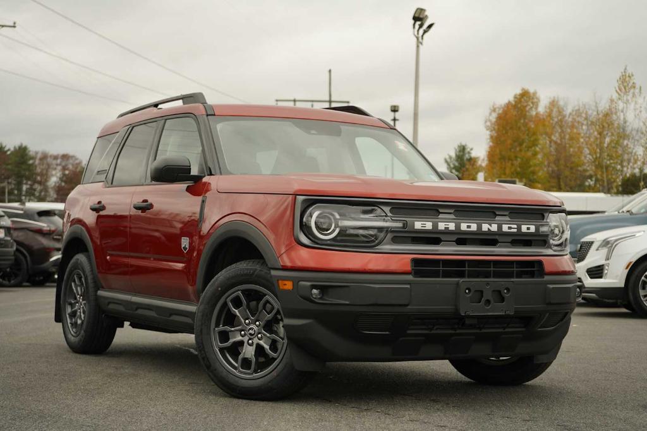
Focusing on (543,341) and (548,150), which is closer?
(543,341)

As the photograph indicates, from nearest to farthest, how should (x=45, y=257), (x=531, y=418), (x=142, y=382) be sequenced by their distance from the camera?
(x=531, y=418) < (x=142, y=382) < (x=45, y=257)

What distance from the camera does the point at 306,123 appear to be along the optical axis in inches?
273

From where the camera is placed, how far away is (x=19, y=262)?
787 inches

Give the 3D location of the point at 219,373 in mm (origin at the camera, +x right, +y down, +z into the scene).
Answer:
(-631, 963, 5633)

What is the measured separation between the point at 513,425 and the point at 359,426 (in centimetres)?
83

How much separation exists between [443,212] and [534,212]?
0.68 metres

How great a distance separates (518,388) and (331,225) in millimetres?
2071

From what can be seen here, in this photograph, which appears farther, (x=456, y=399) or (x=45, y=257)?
(x=45, y=257)

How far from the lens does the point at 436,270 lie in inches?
206

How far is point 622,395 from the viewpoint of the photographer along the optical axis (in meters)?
5.94

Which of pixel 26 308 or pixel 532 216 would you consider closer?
pixel 532 216

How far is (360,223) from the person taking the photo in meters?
5.16

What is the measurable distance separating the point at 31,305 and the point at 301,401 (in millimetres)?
9645

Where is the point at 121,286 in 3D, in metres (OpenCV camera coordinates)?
(-1.61, 0.56, 7.40)

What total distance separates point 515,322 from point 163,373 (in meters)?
2.80

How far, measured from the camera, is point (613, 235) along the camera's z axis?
13242 millimetres

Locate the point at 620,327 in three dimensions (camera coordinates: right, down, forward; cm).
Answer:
(355, 134, 1111)

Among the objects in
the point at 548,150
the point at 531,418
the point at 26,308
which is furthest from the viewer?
the point at 548,150

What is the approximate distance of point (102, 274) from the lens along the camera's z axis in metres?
7.74

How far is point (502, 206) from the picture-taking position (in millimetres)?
5508

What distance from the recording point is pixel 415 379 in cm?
669

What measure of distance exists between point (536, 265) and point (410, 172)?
62.8 inches
